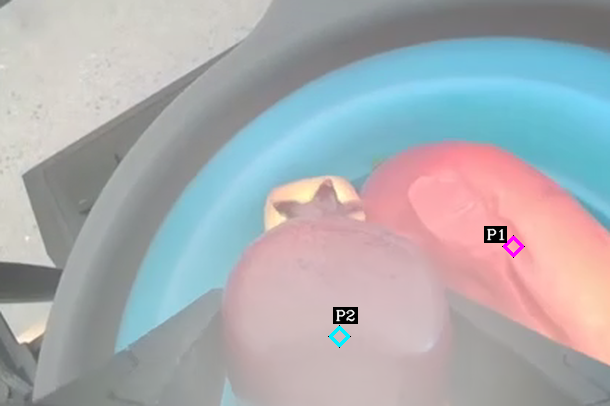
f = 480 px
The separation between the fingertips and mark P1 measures 4.6 cm.
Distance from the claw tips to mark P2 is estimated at 2.8 cm.
